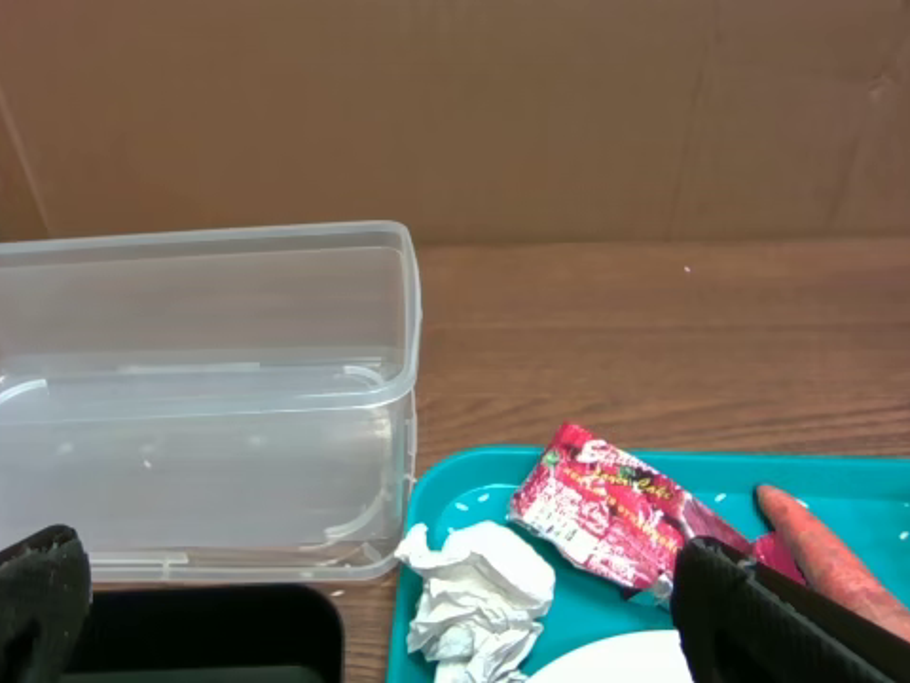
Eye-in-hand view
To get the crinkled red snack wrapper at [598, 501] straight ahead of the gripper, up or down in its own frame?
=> down
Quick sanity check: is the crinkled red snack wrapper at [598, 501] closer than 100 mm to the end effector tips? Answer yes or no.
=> no
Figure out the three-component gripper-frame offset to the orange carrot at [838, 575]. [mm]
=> 186 mm to the right, then 122 mm down, then 111 mm forward
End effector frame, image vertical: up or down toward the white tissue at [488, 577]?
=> down
